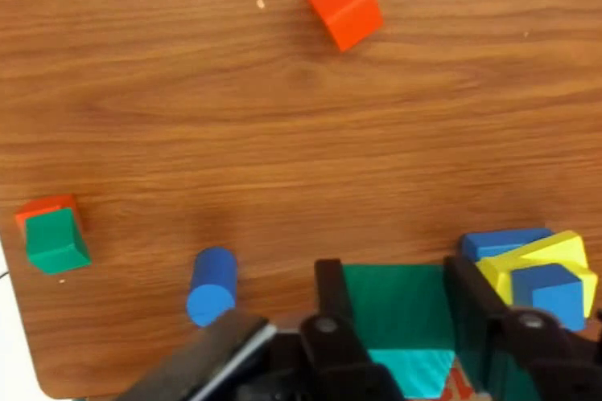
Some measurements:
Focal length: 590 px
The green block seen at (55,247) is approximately 3.2cm in width.
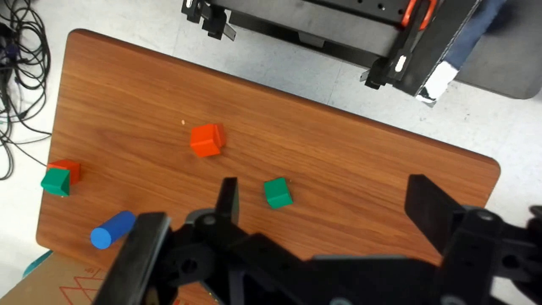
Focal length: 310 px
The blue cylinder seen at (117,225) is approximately 2.7cm in width.
